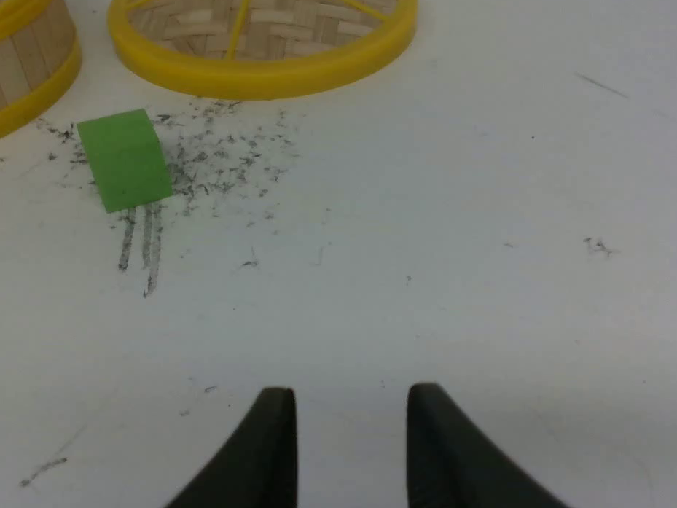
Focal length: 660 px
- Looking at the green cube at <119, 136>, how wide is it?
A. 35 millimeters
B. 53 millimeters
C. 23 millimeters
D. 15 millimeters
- A. 35 millimeters
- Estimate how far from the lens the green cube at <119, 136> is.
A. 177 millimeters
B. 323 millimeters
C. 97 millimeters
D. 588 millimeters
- B. 323 millimeters
